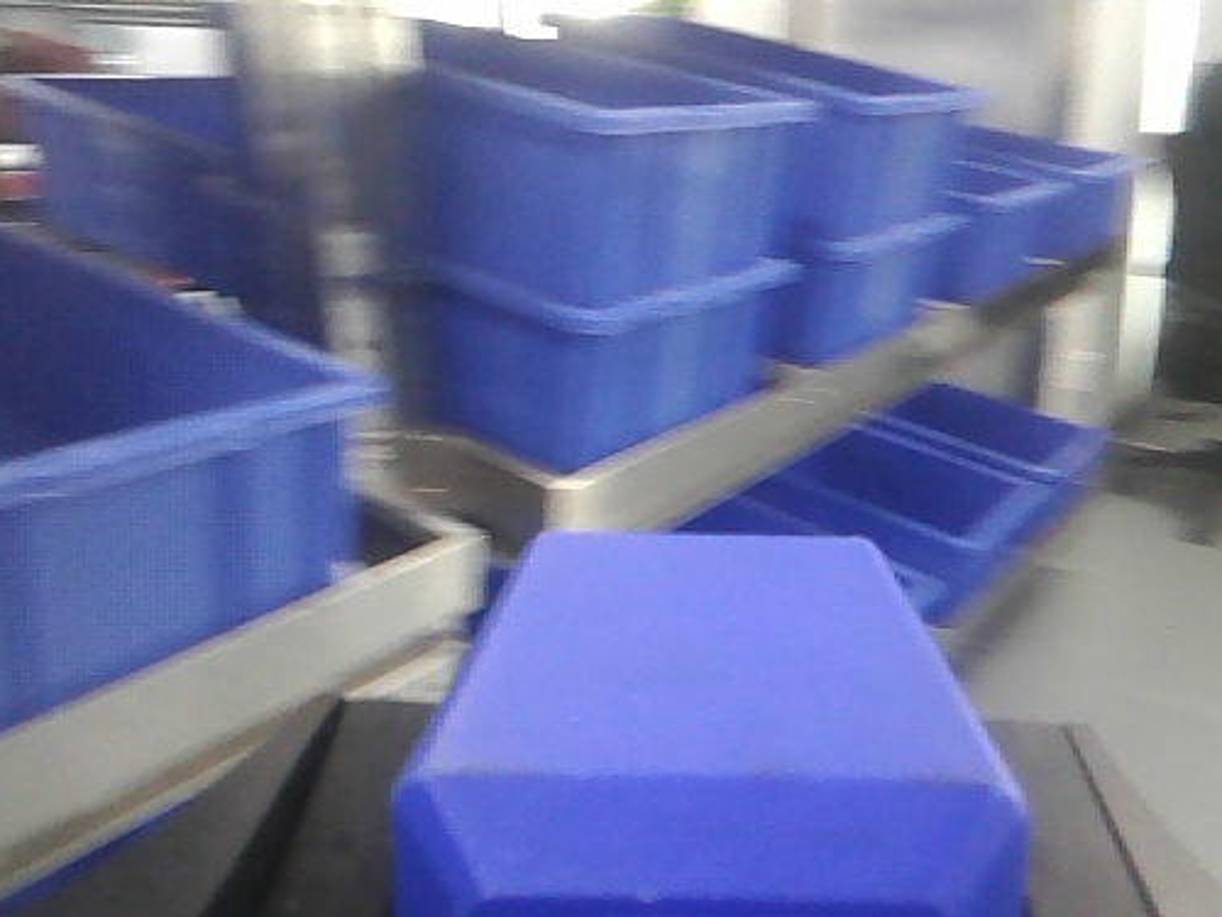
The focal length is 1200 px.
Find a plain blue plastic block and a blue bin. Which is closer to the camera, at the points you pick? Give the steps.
Plain blue plastic block: at (558, 385), depth ≈ 102.8 cm
Blue bin: at (709, 820), depth ≈ 8.1 cm
Depths: 8.1 < 102.8
Closer to the camera: blue bin
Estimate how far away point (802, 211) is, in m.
1.359
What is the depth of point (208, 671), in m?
0.759
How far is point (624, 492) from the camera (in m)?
1.104
